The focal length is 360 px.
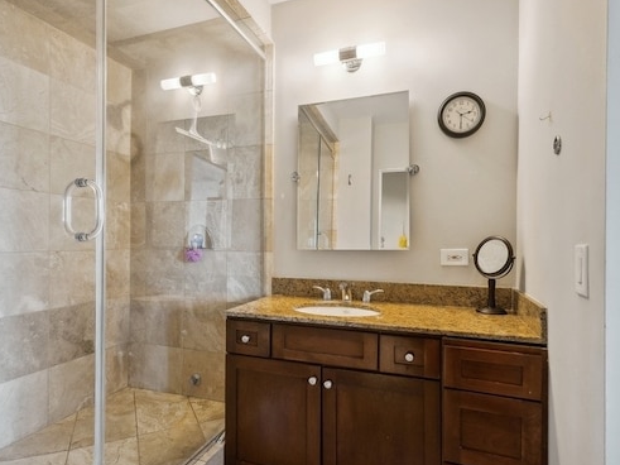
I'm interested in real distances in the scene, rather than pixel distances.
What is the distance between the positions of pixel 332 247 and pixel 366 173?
18.5 inches

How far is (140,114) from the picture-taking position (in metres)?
2.02

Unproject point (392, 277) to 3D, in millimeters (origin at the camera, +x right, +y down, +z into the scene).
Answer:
(458, 255, 2103)

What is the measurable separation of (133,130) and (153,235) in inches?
23.6

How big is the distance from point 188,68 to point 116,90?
1.52ft

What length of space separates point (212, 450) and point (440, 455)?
1.02 meters

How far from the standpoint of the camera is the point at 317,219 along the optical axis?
2.23 meters

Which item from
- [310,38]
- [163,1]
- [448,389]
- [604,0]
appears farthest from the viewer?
[310,38]

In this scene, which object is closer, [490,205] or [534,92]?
[534,92]

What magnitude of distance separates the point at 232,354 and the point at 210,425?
0.52 m

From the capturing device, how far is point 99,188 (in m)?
1.53

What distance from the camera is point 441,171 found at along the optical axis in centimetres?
204

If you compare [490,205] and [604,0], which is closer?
[604,0]

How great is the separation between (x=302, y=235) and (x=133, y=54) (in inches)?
54.6

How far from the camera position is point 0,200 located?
1625 mm

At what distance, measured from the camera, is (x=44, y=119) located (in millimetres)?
1754

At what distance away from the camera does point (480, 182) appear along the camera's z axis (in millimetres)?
1983

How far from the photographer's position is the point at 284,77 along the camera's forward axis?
2.33m

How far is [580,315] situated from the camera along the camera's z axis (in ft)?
3.21

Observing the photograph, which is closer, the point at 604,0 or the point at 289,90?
the point at 604,0

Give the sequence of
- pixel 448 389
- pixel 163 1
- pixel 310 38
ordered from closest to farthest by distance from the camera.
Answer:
1. pixel 448 389
2. pixel 163 1
3. pixel 310 38

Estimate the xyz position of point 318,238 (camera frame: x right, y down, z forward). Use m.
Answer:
(0.05, 0.03, 2.22)

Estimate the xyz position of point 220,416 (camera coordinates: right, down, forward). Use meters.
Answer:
(-0.50, 1.01, 1.97)
